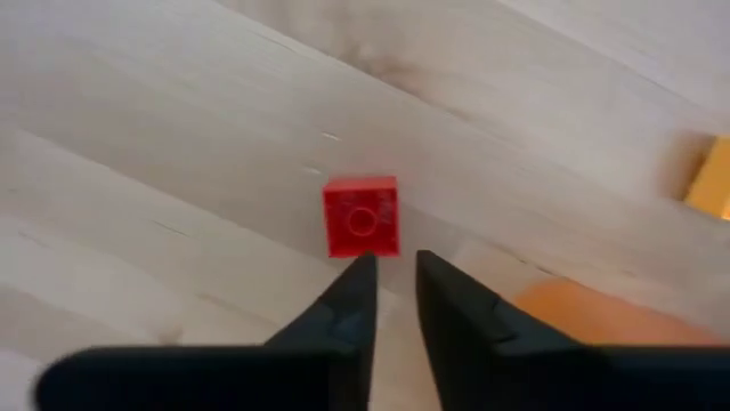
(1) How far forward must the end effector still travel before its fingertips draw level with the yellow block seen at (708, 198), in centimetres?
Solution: Approx. 4.8 cm.
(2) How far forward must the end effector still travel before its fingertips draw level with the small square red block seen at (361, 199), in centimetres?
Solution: Approx. 5.1 cm.
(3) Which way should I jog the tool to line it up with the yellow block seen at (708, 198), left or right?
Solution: Right.
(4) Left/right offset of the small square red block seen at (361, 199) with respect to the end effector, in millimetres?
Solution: Left 13 mm.
